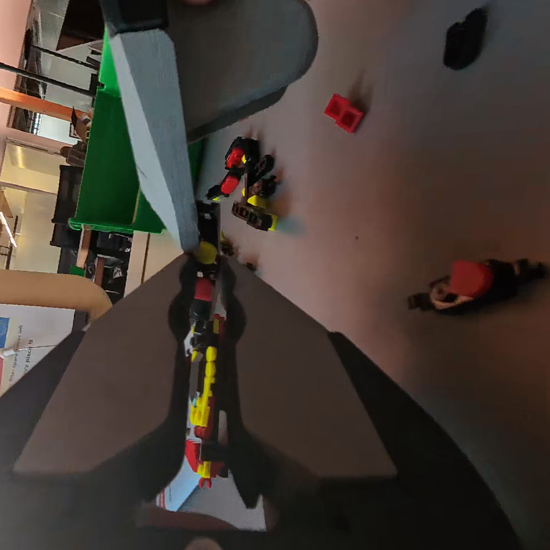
Which is closer to the camera if you compare the spot at <373, 154> and the spot at <253, 252>?
The spot at <373, 154>.

i need the depth for the spot at <360, 73>
0.164 meters.

depth of the spot at <211, 106>
0.114 meters.

which is nearer, the spot at <131, 302> or the spot at <286, 429>
The spot at <286, 429>.

